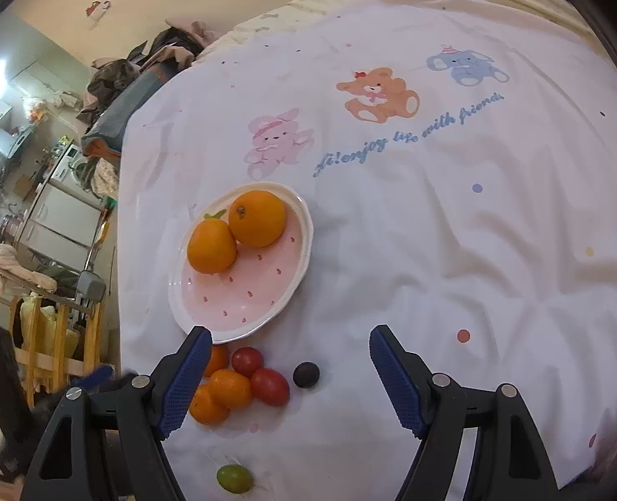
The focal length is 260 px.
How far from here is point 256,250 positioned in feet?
0.953

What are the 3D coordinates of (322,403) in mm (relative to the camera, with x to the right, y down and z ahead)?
(13, 122, 179)

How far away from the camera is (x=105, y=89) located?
53.3 centimetres

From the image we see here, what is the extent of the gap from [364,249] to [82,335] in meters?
2.088

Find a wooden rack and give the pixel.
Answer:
(51, 343)

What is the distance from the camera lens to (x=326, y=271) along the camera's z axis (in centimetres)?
23.4

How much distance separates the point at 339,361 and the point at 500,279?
0.148m

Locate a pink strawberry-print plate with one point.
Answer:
(258, 315)

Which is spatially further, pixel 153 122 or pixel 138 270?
pixel 153 122

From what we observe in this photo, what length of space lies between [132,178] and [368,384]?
1.784 feet

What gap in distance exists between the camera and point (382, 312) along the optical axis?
0.198 m

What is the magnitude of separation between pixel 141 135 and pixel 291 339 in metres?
0.546

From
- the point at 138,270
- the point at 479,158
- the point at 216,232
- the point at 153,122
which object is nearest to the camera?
the point at 479,158

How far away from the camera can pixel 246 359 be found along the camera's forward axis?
21.3 centimetres

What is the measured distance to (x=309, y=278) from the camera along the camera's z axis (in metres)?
0.239

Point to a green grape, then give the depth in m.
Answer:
[233, 477], 0.149 m

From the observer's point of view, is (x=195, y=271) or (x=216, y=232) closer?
(x=216, y=232)

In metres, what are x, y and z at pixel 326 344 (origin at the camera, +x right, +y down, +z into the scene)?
(0.016, 0.079, 0.207)

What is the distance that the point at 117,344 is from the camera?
112.1 centimetres

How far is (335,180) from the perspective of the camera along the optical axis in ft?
0.889
